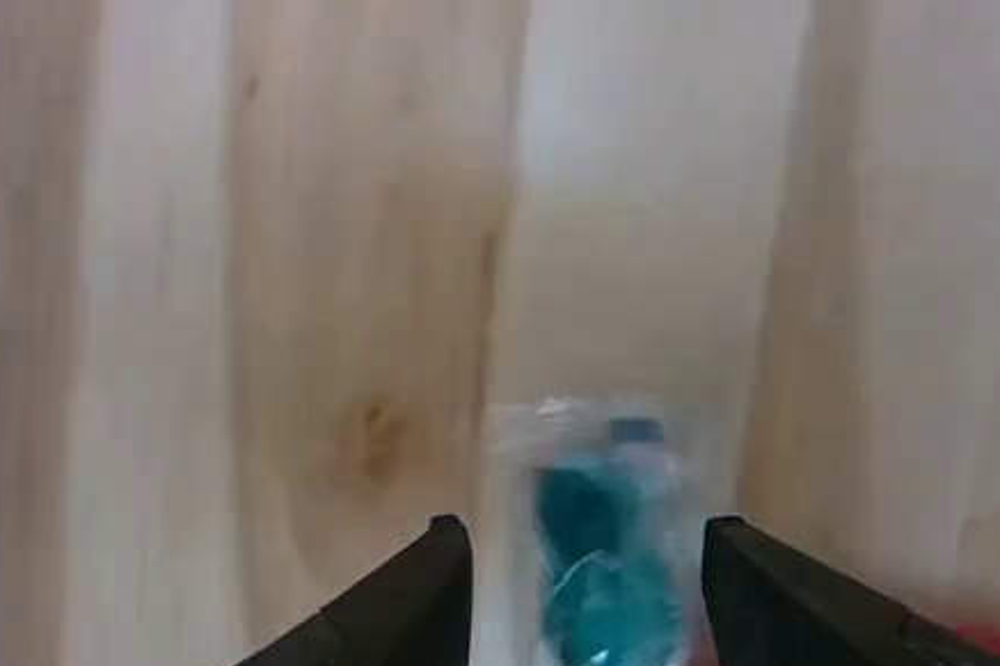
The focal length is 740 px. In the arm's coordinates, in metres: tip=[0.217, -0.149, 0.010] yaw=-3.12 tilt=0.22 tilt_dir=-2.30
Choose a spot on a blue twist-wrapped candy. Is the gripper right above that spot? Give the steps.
Blue twist-wrapped candy: pixel (602, 580)
Spot straight below the gripper: (566, 509)
Error right in the image ≈ 0.007 m
Error up in the image ≈ -0.013 m
Image right, in the arm's axes = (cos(yaw), sin(yaw)) = (cos(-3.12), sin(-3.12)) = (-1.000, -0.022)
Image up, in the arm's axes = (-sin(yaw), cos(yaw)) = (0.022, -1.000)
Move = error right · image right + error up · image up = 0.007 · (-1.000, -0.022) + (-0.013) · (0.022, -1.000) = (-0.007, 0.013) m
New position = tip + move = (0.217, -0.149) + (-0.007, 0.013) = (0.210, -0.136) m
Distance to move = √((-0.007)² + 0.013²) = 0.015 m
Lined up (within 0.02 m)? 0.015 < 0.02, so yes
